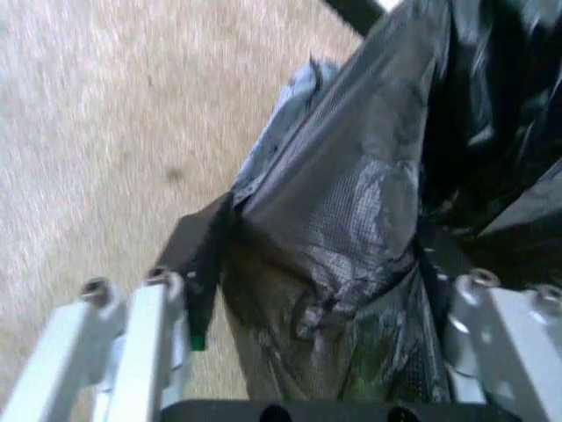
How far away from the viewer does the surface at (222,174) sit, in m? The surface at (222,174) sits 0.352m from the camera.
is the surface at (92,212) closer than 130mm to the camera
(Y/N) N
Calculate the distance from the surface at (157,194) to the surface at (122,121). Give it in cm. A string stretched from the surface at (157,194) to the surface at (122,121) would measure 7.4cm.
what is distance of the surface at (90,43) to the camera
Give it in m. Measured from the camera, the surface at (90,43) is 0.324m away.
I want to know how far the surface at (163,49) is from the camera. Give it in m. In camera coordinates, the surface at (163,49) has a depth of 0.353m.
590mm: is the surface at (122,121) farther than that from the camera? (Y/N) N
